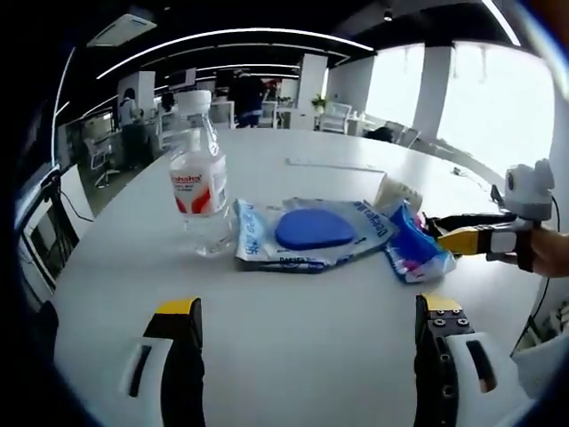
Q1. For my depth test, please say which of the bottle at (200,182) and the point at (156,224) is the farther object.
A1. the point at (156,224)

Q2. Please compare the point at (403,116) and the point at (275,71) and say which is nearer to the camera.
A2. the point at (403,116)

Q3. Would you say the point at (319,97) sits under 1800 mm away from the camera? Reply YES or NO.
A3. NO

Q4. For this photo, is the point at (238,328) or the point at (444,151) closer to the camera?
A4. the point at (238,328)

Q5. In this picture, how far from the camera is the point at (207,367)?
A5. roughly 102 mm

